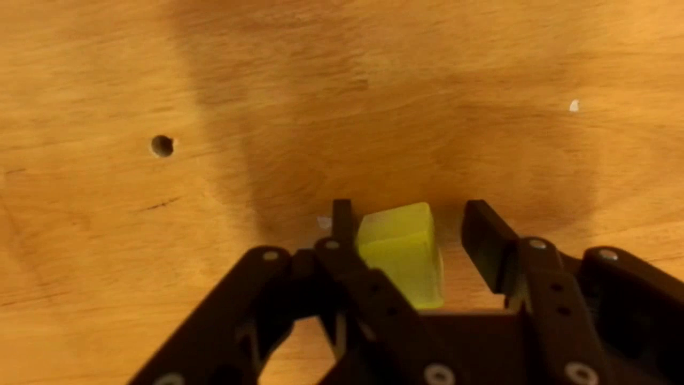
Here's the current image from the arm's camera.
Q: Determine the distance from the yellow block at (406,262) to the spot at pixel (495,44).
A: Approximately 88 millimetres
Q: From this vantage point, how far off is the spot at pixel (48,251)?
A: Approximately 182 millimetres
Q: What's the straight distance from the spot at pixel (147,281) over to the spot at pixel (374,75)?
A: Approximately 141 millimetres
